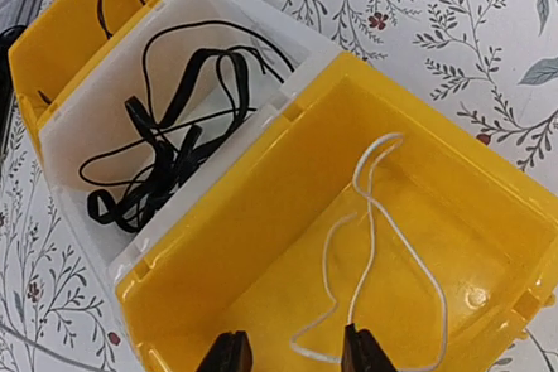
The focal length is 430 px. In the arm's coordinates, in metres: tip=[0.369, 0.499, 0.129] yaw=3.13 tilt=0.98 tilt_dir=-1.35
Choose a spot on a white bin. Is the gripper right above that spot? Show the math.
White bin: pixel (91, 124)
Going straight down, the gripper lands at: (372, 343)
Error right in the picture ≈ -0.142 m
Error up in the picture ≈ 0.119 m
Picture right, in the arm's axes = (cos(yaw), sin(yaw)) = (cos(3.13), sin(3.13)) = (-1.000, 0.012)
Picture up, in the arm's axes = (-sin(yaw), cos(yaw)) = (-0.012, -1.000)
Move = error right × picture right + error up × picture up = -0.142 × (-1.000, 0.012) + 0.119 × (-0.012, -1.000) = (0.141, -0.121) m
New position = tip + move = (0.369, 0.499) + (0.141, -0.121) = (0.510, 0.378) m
Length of the move = √(0.141² + (-0.121)²) = 0.186 m
Lined up (within 0.02 m)? 0.186 ≥ 0.02, so no
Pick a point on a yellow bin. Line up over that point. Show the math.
Yellow bin: pixel (63, 46)
Going straight down, the gripper lands at: (372, 343)
Error right in the picture ≈ -0.219 m
Error up in the picture ≈ 0.215 m
Picture right, in the arm's axes = (cos(yaw), sin(yaw)) = (cos(3.13), sin(3.13)) = (-1.000, 0.012)
Picture up, in the arm's axes = (-sin(yaw), cos(yaw)) = (-0.012, -1.000)
Move = error right × picture right + error up × picture up = -0.219 × (-1.000, 0.012) + 0.215 × (-0.012, -1.000) = (0.216, -0.218) m
New position = tip + move = (0.369, 0.499) + (0.216, -0.218) = (0.585, 0.281) m
Length of the move = √(0.216² + (-0.218)²) = 0.307 m
Already lined up (within 0.02 m)? 0.307 ≥ 0.02, so no
